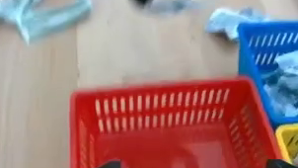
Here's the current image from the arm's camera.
Is the camera closer to pixel (250, 111) than to pixel (275, 17)?
Answer:
Yep
What depth does the camera see the red tray seen at (170, 160) at (centimeters)?
Answer:
Estimated at 28.1 centimetres.
Camera-to-pixel (11, 38) range (centimeters)?
Answer:
Somewhere near 37.0 centimetres.
closest to cam between pixel (17, 144) and pixel (114, 33)?
Answer:
That would be pixel (17, 144).
From the camera, how far is pixel (156, 59) (centimeters)?
Answer:
Maybe 35.8 centimetres.
Give me the range from the camera to pixel (263, 48). I need it in centimeters.
Answer:
That's 32.9 centimetres.
Please determine how far apart pixel (250, 111) and the red tray seen at (170, 160) are. I need it in centimeters.
Answer:
About 8.2 centimetres.
Give an estimate of the distance between pixel (156, 59) and pixel (263, 48). I need it in centimeters.
Answer:
About 11.4 centimetres, straight-line.
